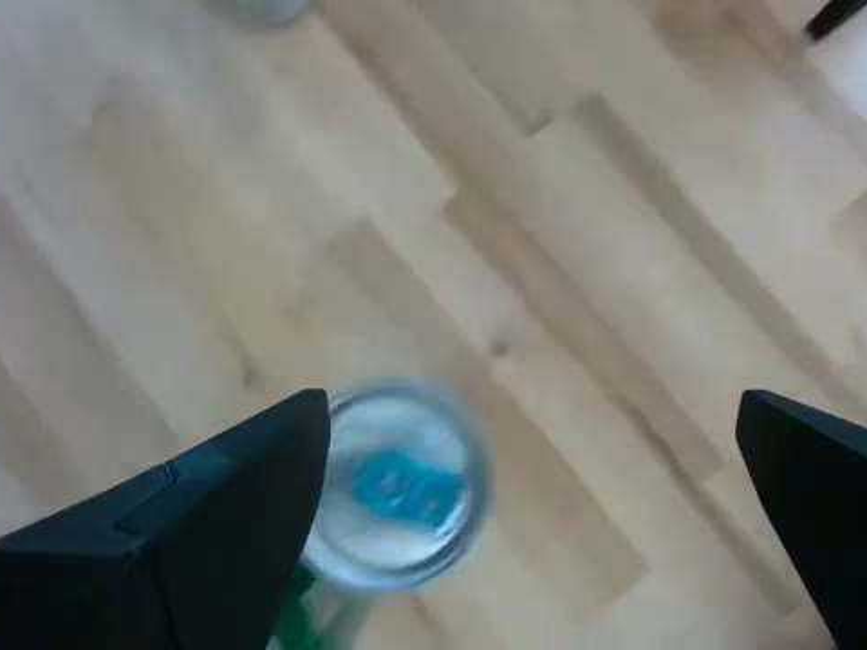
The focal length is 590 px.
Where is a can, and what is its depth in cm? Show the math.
Position in the image: (407, 499)
Opposite edges: (384, 592), (424, 382)
Apparent span = √((424 − 384)² + (592 − 382)²) = 214 px
Real span ≈ 9.9 cm
Distance from the camera = focal length × real span / apparent span = 590 × 9.9 / 214 = 27.3 cm
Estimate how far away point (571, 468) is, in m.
0.282
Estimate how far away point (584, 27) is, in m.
0.304
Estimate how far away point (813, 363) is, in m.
0.290
